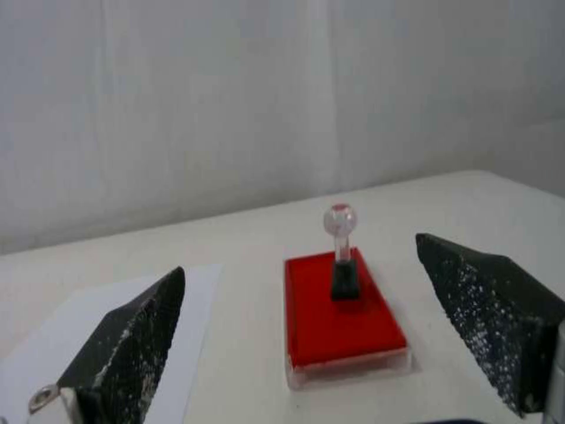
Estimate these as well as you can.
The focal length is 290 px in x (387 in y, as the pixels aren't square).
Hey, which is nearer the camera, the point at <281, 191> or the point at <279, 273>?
The point at <279, 273>, I think.

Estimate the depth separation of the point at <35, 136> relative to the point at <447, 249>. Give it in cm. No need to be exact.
Roughly 45 centimeters.

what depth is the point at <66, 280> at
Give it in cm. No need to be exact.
Maybe 43 centimeters.

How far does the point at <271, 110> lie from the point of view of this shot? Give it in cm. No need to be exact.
About 54 centimeters from the camera.

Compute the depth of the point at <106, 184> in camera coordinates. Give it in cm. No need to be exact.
Close to 58 centimeters.

